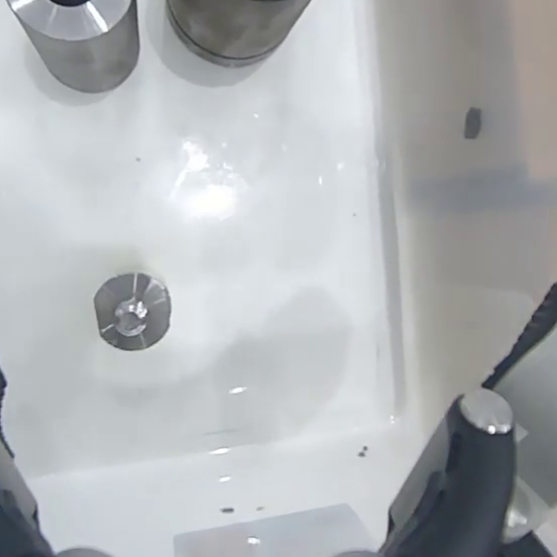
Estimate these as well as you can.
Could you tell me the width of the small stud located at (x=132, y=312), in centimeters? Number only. 2.3
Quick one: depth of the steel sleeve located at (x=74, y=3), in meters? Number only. 0.139
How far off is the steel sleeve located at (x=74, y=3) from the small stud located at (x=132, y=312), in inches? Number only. 3.7
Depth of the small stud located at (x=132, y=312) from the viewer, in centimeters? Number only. 14.9
